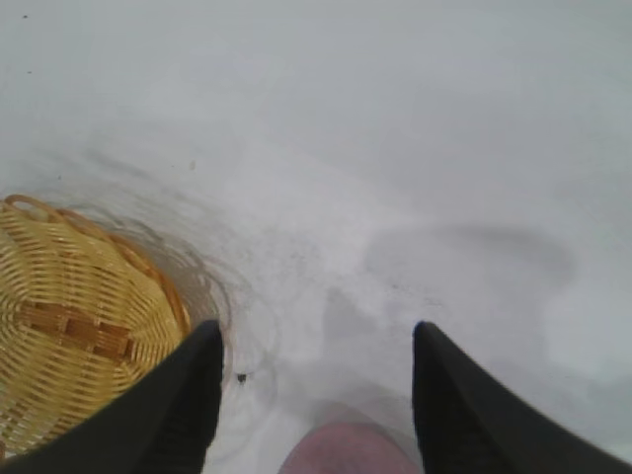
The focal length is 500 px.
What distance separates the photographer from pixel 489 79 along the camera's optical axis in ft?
0.760

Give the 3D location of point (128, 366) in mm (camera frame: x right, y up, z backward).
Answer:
(-94, -69, -252)

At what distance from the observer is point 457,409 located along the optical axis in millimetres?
90

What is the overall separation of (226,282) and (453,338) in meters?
0.110

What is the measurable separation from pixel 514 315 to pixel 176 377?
16.3 cm

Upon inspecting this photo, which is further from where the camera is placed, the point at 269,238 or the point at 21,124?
the point at 21,124

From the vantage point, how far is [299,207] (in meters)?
0.246

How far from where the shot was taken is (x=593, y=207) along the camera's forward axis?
21.2cm

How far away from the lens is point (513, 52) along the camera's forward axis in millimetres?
231

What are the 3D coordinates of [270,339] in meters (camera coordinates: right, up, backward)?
(-0.023, -0.054, -0.240)

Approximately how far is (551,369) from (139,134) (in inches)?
9.07

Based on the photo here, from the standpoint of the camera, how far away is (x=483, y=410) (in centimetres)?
8.3

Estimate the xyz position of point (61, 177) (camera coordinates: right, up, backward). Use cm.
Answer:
(-14.4, 2.7, -28.5)

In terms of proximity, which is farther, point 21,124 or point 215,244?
point 21,124

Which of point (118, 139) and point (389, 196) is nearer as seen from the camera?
point (389, 196)

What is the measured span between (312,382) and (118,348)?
10.0 centimetres

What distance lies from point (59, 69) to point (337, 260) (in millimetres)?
202

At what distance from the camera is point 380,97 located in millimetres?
244

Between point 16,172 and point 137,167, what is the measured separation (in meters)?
0.079

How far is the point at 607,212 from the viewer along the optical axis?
210 millimetres

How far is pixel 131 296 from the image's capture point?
0.804ft
